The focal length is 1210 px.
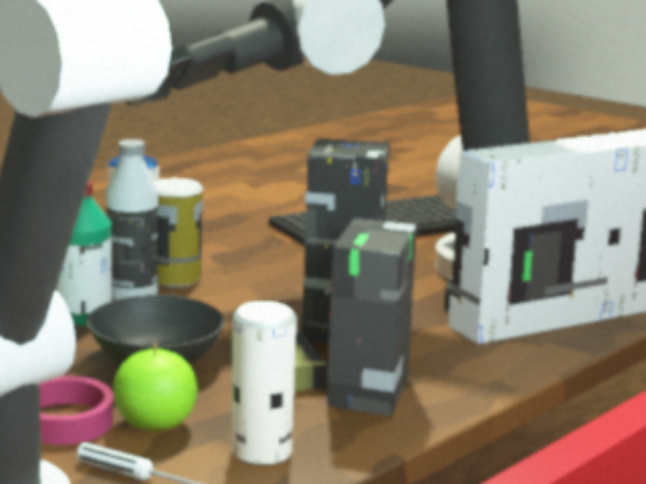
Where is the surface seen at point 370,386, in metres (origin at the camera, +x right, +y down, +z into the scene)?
(0.043, 0.135, 1.172)

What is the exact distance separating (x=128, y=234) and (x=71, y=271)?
0.323 feet

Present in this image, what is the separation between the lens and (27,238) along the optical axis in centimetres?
81.5

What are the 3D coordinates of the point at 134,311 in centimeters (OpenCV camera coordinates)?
(-20.4, 7.6, 131.2)

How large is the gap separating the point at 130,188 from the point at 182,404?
36.7cm

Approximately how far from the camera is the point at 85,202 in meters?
1.323

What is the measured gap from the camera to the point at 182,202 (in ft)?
4.707

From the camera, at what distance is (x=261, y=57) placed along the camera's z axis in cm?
134.8

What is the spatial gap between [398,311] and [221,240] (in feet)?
1.793

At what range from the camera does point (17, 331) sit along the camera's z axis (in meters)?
0.865

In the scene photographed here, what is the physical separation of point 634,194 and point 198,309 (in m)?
0.508

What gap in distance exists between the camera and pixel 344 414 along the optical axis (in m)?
1.175

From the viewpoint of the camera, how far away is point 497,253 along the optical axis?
4.370ft

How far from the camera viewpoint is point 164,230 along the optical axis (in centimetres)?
144.5

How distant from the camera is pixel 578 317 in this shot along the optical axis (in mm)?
1421

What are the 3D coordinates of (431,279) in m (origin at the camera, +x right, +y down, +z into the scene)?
(0.133, 0.046, 1.544)
